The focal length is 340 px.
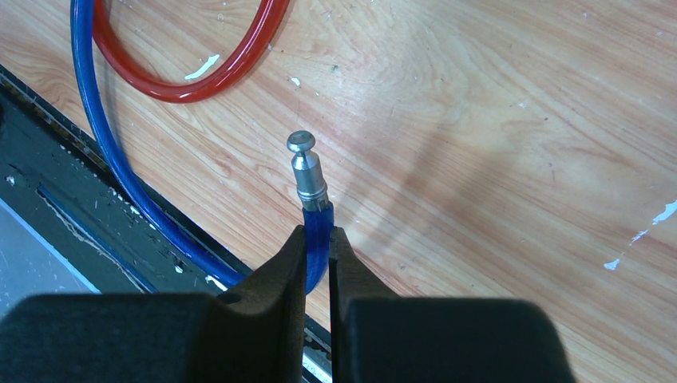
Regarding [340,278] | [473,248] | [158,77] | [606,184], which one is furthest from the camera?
[158,77]

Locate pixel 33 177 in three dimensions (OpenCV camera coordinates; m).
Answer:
(-0.301, -0.012, 0.339)

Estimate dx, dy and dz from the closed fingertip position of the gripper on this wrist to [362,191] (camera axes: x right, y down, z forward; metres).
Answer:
(0.022, -0.018, 0.054)

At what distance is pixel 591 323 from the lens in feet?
0.565

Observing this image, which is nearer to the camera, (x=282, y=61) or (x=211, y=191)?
(x=282, y=61)

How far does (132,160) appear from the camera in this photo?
277 mm

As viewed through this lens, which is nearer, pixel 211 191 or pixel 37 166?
pixel 211 191

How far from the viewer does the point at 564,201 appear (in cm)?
16.3

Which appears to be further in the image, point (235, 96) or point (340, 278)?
point (235, 96)

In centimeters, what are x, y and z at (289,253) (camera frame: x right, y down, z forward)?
(-1.5, 2.0, 10.9)

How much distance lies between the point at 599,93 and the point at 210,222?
24.6cm

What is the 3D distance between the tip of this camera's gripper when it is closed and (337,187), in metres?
0.064

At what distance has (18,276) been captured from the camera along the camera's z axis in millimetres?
402

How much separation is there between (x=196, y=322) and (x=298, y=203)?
0.630ft

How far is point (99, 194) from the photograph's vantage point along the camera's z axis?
0.307m

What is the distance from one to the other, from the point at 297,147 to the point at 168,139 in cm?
17.7

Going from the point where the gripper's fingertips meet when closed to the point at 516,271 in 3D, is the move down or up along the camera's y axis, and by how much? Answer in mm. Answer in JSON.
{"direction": "down", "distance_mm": 24}

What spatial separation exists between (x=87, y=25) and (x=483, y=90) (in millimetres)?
271

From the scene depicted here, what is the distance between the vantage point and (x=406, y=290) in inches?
8.21

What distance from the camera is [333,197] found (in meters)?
0.212

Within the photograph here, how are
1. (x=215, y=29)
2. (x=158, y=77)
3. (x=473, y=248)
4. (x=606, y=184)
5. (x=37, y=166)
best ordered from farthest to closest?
(x=37, y=166)
(x=158, y=77)
(x=215, y=29)
(x=473, y=248)
(x=606, y=184)

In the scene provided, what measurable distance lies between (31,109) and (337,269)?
384 mm

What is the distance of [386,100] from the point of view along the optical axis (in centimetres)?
18.4

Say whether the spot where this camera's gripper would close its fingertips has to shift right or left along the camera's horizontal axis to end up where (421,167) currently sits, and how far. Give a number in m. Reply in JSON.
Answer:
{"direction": "right", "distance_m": 0.053}

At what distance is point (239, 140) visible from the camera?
9.01 inches

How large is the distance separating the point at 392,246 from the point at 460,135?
0.075m

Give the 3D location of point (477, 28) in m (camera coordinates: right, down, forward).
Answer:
(0.066, -0.075, 0.159)
